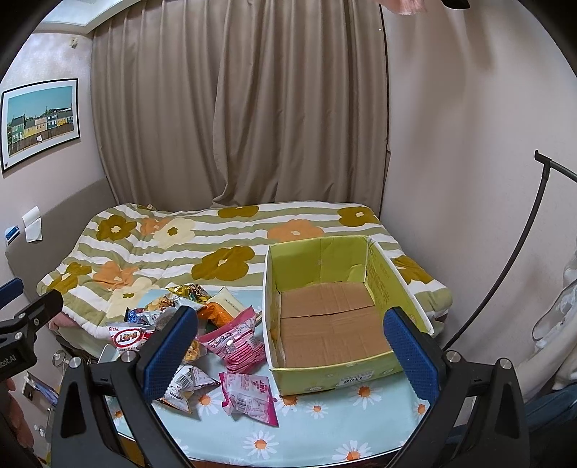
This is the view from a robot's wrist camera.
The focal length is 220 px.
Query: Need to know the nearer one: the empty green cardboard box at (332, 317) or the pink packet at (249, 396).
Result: pink packet
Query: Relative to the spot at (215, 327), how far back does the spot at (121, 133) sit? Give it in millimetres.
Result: 725
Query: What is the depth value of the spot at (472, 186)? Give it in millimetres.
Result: 624
